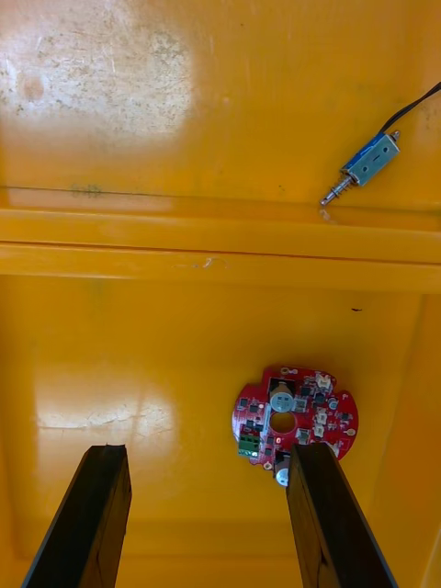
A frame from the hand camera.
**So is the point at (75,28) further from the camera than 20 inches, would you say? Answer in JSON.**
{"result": false}

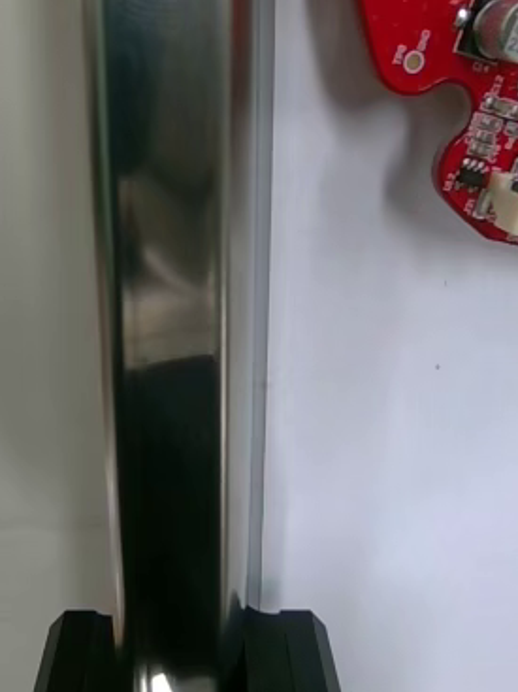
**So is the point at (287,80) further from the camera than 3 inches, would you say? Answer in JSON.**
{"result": true}

